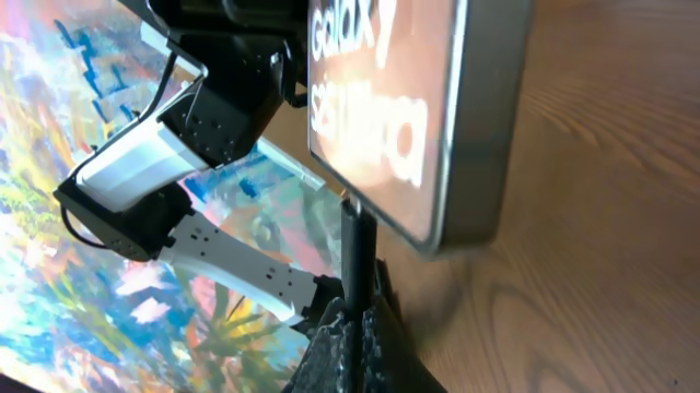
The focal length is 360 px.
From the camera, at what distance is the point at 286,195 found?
1.08 meters

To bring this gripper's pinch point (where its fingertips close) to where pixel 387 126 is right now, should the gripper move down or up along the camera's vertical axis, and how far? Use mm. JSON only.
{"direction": "up", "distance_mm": 45}

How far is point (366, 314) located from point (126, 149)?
0.27 metres

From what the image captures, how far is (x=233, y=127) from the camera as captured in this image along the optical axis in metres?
0.22

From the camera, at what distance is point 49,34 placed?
2.857 ft

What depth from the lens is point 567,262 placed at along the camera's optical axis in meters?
0.40

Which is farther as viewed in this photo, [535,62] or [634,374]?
[535,62]

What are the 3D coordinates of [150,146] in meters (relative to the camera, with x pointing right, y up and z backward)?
(-0.145, 0.036, -0.261)

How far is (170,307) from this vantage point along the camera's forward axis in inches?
49.86

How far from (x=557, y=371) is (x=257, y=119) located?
0.36 m

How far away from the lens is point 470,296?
0.48 meters

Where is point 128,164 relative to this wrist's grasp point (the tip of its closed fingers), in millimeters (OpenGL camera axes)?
(-181, 60, -198)

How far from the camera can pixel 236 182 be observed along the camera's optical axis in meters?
1.06

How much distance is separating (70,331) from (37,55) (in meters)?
0.99

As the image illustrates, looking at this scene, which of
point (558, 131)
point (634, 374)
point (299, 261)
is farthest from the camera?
point (299, 261)

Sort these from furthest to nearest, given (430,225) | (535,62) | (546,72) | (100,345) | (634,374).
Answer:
(100,345)
(535,62)
(546,72)
(634,374)
(430,225)

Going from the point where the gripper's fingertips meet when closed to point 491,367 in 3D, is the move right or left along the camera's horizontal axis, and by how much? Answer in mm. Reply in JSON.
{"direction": "right", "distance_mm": 163}

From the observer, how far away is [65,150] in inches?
39.31

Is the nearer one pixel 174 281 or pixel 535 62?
pixel 535 62

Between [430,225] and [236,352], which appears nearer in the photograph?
[430,225]

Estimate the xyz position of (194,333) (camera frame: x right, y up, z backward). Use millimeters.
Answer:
(-575, -523, -1329)

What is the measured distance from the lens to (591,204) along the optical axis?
417 mm

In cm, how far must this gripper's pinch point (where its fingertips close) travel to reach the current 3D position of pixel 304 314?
39.6

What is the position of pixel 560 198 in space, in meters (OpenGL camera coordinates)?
(0.279, -0.004, -0.460)

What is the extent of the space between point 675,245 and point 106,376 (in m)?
1.82

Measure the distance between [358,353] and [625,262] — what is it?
0.39m

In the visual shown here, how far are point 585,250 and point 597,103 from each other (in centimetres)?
24.7
